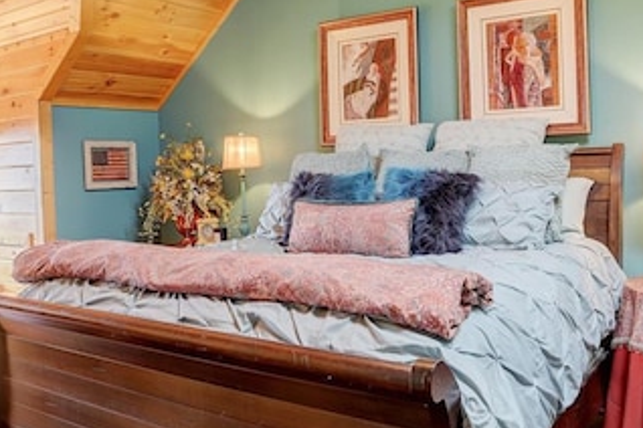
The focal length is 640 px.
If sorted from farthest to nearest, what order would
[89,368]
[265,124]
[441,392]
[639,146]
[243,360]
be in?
[265,124] → [639,146] → [89,368] → [243,360] → [441,392]

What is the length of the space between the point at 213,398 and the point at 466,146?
2071 millimetres

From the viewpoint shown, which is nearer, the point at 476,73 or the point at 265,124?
the point at 476,73

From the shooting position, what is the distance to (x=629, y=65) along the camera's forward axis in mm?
3115

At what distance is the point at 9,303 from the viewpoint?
2188 mm

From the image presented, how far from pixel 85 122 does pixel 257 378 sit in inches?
131

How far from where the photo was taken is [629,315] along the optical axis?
8.00 ft

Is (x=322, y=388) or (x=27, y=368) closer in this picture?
(x=322, y=388)

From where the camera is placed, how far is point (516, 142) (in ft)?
10.5

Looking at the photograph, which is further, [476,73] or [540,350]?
[476,73]

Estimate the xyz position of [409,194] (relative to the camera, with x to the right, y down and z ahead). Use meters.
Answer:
(0.40, -0.09, 2.88)

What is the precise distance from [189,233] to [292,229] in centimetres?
155

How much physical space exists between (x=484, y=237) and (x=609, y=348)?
652mm

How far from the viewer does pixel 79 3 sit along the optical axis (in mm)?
3579

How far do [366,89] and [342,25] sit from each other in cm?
44

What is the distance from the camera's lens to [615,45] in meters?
3.15

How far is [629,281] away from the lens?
2638 millimetres

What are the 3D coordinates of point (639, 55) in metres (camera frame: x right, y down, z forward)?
(1.55, -0.78, 3.08)

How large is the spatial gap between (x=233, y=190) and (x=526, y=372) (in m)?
3.19

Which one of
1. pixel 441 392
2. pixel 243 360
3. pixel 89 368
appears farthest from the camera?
pixel 89 368

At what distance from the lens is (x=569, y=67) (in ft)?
10.6

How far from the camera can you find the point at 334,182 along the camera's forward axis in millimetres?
3139

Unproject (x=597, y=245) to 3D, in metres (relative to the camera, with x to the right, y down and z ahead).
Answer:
(1.26, 0.14, 2.94)
